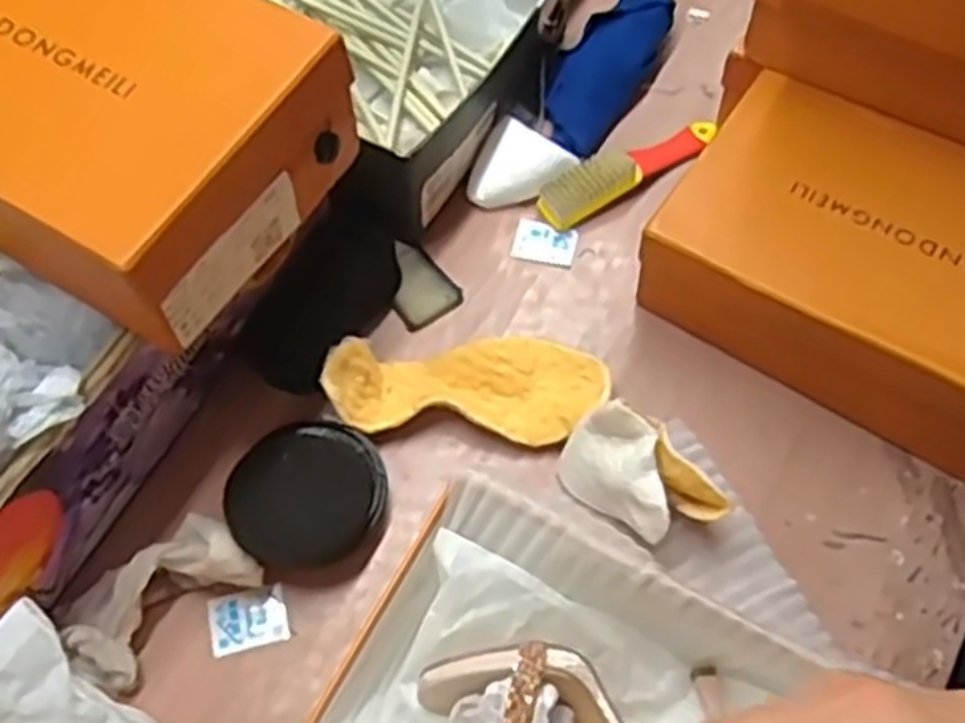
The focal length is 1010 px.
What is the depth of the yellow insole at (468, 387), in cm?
66.8
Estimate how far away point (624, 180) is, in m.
0.759
